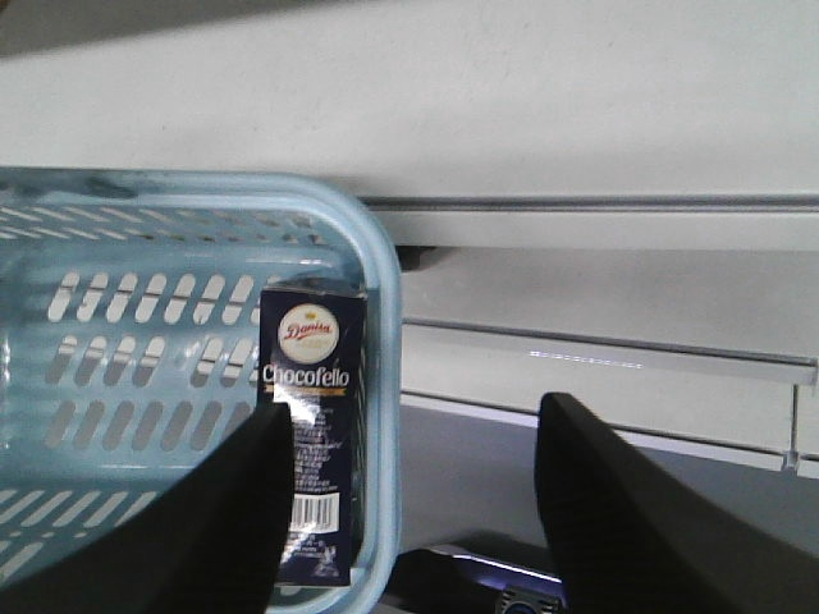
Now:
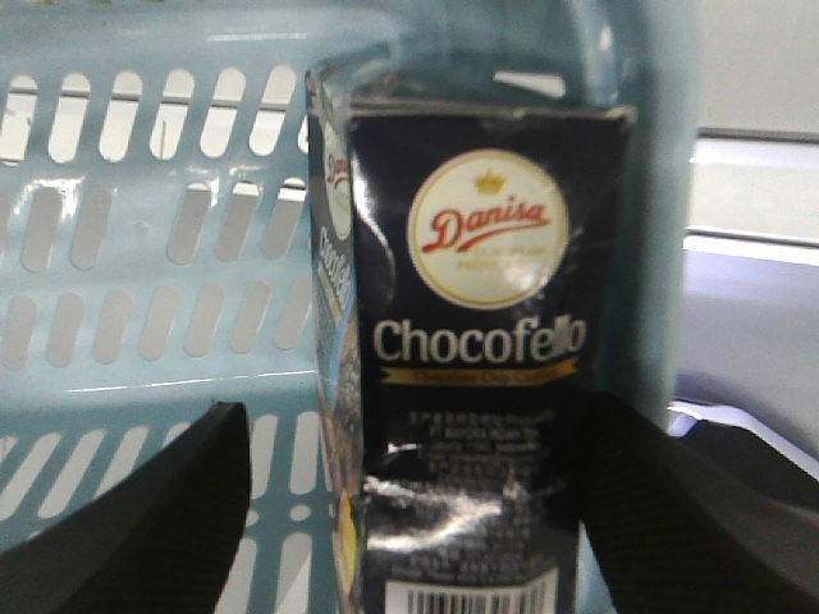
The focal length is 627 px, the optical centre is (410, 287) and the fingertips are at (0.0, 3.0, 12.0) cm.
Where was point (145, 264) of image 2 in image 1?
[176, 385]
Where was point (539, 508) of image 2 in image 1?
[325, 453]
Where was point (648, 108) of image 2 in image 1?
[379, 302]
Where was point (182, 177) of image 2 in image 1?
[208, 334]
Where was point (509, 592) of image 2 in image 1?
[313, 497]
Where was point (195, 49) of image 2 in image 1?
[227, 264]
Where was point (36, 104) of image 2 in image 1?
[134, 290]
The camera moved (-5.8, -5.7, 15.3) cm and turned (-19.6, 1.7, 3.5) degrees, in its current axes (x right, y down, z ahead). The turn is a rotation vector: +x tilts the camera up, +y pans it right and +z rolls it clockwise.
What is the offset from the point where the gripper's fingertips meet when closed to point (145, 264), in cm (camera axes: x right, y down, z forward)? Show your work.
Same point in image 1: (176, 385)
Lens distortion: small
Without the rotation = (176, 385) rotated by (19.6, -1.7, -3.5) degrees = (154, 183)
Shift in y = 183 - 264 = -81 px
Pixels from centre = 183 - 287 = -104 px
Depth = (focal length × move down - pixels from centre × move ahead) / shift = (627 × (-5.7) - (-104) × 15.3) / (-81) = (-3573.9 - (-1591.2)) / (-81) = -1982.7 / (-81) = 24.5 cm
Right of the camera = (x - centre x) × depth / focal length = (145 - 410) × 24.5 / 627 = -10.4 cm
Down from the camera = (y - centre y) × depth / focal length = (264 - 287) × 24.5 / 627 = -0.9 cm
From the fingertips = (right, down, depth) - fingertips = (-10.4, -0.9, 24.5) - (0.0, 3.0, 12.0) = (-10.4, -3.9, 12.5) cm
Between the fingers? no
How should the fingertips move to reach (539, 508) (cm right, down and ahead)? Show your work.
Same point in image 1: (325, 453)
Lens distortion: small
Without the rotation = (325, 453) rotated by (19.6, -1.7, -3.5) degrees = (312, 240)
Shift in y = 240 - 508 = -268 px
Pixels from centre = 240 - 287 = -47 px
Depth = (focal length × move down - pixels from centre × move ahead) / shift = (627 × (-5.7) - (-47) × 15.3) / (-268) = (-3573.9 - (-719.1)) / (-268) = -2854.8 / (-268) = 10.7 cm
Right of the camera = (x - centre x) × depth / focal length = (539 - 410) × 10.7 / 627 = 2.2 cm
Down from the camera = (y - centre y) × depth / focal length = (508 - 287) × 10.7 / 627 = 3.8 cm
From the fingertips = (right, down, depth) - fingertips = (2.2, 3.8, 10.7) - (0.0, 3.0, 12.0) = (2.2, 0.8, -1.3) cm
Between the fingers? maybe
